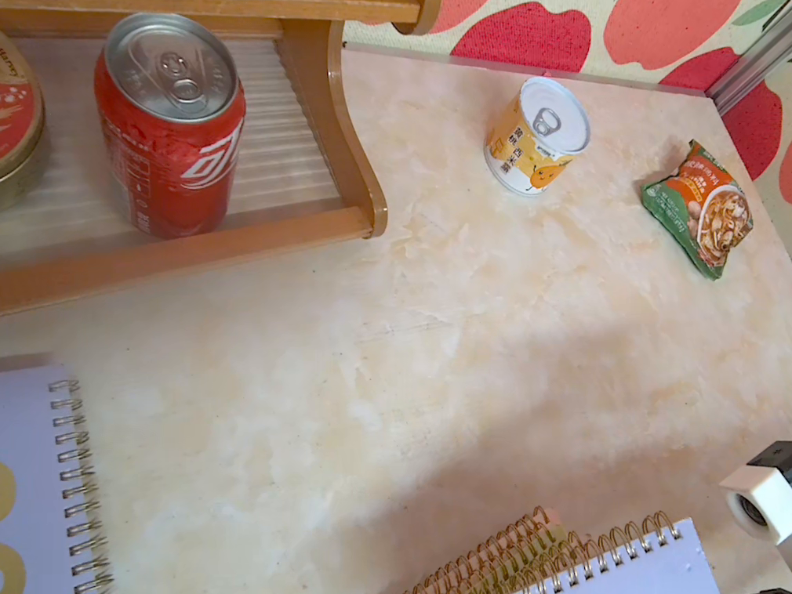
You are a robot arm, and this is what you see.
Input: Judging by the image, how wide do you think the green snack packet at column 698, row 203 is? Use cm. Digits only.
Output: 10.8
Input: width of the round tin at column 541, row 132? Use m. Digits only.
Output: 0.069
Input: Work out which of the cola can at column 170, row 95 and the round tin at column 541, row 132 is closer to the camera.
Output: cola can
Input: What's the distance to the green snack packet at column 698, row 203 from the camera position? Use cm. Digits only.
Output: 56.3
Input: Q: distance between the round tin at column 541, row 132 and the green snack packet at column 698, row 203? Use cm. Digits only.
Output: 22.6
